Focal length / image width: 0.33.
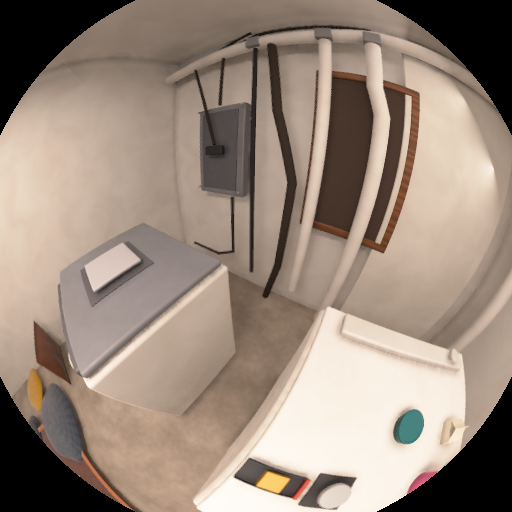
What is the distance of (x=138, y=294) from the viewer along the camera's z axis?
50.0cm

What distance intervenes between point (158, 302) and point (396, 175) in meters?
1.338

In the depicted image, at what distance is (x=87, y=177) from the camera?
0.868 m

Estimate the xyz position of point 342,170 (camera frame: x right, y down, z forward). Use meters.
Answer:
(0.541, -0.535, 0.878)

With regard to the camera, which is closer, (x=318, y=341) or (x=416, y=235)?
(x=318, y=341)

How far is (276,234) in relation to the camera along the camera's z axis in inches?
58.39

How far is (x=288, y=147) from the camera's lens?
2.986ft

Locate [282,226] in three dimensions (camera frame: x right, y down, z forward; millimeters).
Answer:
(193, -214, 1216)

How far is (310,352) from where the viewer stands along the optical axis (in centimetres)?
39.2

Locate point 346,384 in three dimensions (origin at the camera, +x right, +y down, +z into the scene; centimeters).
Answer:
(23.0, 32.6, 30.2)

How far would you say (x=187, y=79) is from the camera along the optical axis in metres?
1.008

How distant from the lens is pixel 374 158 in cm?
66.0

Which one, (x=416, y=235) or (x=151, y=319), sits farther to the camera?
(x=416, y=235)

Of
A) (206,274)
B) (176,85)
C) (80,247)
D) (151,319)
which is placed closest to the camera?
(151,319)

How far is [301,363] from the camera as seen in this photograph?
0.392 meters

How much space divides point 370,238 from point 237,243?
127.3 centimetres

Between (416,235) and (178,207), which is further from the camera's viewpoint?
(178,207)

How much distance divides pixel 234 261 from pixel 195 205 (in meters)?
0.811

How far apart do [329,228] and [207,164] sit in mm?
1159

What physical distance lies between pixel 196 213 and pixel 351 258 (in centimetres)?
170.8

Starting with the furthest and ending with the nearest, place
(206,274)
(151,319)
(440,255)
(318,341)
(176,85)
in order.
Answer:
(176,85) → (440,255) → (206,274) → (151,319) → (318,341)

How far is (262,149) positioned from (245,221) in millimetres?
687

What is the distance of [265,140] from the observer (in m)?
1.097
